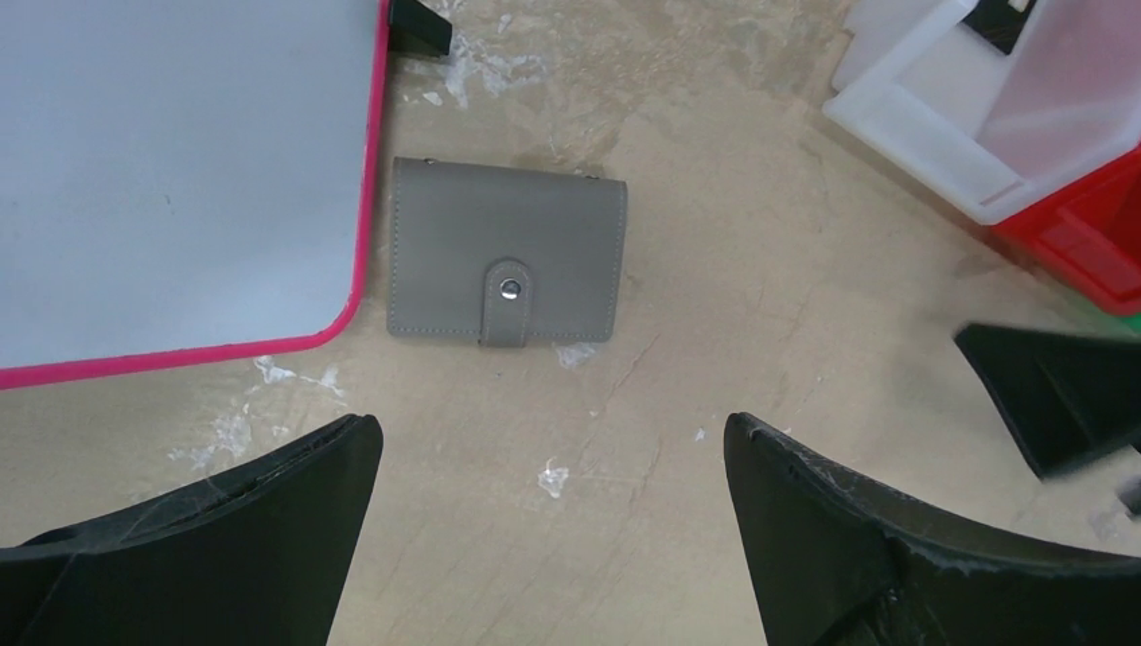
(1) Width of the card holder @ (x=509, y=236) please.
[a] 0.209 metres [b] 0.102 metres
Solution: [b]
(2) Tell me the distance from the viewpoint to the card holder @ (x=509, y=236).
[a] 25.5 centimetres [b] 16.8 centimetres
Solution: [a]
